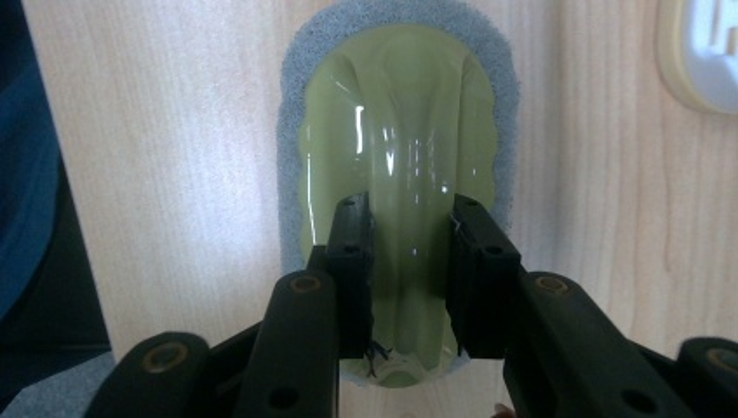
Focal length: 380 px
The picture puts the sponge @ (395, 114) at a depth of 9.0 cm.
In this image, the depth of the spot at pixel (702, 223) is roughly 17.4 cm.
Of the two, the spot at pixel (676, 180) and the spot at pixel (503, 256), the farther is the spot at pixel (676, 180).
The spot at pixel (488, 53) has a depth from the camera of 14.7 cm.
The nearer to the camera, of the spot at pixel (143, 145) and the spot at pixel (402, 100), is the spot at pixel (402, 100).
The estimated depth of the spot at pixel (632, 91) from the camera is 15.9 cm.
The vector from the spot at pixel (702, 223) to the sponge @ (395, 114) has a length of 17.3 cm.
